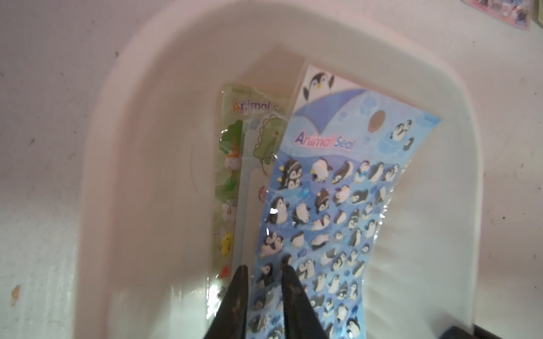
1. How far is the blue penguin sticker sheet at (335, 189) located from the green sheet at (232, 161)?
63 mm
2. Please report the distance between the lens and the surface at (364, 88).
88 mm
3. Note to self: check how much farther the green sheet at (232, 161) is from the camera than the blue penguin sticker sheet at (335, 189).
24 mm
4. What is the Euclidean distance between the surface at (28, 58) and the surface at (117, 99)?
41 mm
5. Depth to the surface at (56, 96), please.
99 mm
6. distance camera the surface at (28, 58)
94 mm
